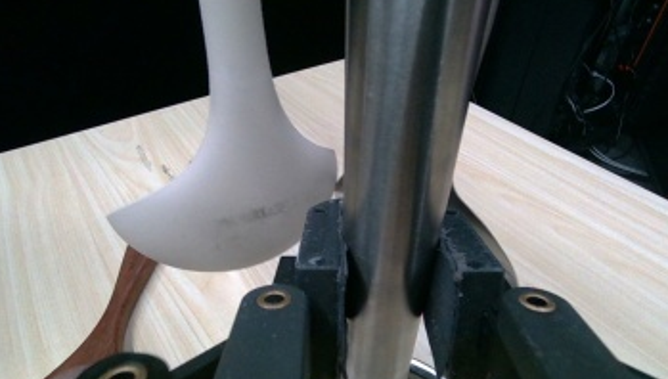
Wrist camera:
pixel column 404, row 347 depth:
88 mm
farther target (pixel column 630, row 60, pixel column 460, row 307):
Pixel column 630, row 60
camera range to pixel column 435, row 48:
56 mm
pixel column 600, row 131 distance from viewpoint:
1504 mm
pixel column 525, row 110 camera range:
1266 mm
